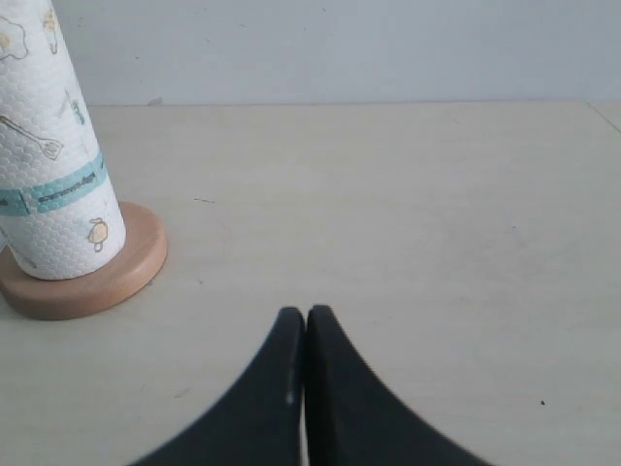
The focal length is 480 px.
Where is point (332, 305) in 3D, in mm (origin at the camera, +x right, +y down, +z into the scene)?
(18, 70, 363)

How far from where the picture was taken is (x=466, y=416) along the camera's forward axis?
28.8 cm

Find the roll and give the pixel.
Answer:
(48,156)

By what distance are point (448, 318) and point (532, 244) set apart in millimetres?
125

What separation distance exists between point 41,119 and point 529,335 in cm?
34.9

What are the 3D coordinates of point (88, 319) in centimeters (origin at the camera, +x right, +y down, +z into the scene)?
(-16.3, 7.9, 35.7)

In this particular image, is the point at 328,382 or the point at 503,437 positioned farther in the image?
the point at 503,437

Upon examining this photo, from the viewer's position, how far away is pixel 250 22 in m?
0.611

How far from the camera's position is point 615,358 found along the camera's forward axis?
320 mm

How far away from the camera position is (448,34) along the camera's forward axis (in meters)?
0.618

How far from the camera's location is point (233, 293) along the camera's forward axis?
1.232 ft

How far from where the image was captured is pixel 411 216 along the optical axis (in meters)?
0.456

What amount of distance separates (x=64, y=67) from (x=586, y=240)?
42.8 centimetres

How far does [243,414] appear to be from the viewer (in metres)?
0.072

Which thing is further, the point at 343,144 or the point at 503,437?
the point at 343,144

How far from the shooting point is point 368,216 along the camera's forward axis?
0.455 meters

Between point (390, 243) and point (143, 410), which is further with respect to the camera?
point (390, 243)

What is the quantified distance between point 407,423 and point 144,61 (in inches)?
26.05
